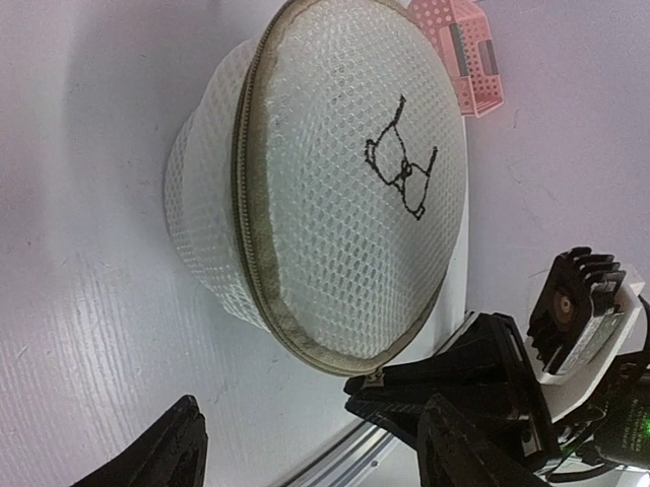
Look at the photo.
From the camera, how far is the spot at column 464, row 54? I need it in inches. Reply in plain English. Relative to the camera, the spot at column 464, row 54 sits at a depth of 16.2 in.
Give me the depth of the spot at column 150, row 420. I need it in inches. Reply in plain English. Along the camera's viewing axis, the spot at column 150, row 420 is 7.6 in out.
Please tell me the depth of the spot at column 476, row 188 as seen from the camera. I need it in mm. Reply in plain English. The distance between the lens and the spot at column 476, row 188 is 713 mm.
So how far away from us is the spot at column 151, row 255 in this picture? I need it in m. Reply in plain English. The spot at column 151, row 255 sits 0.197 m from the camera.
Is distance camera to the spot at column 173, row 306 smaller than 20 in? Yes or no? yes
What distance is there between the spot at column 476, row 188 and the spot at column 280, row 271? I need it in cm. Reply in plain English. The Euclidean distance from the spot at column 476, row 188 to the spot at column 280, row 271 measures 71.9 cm.
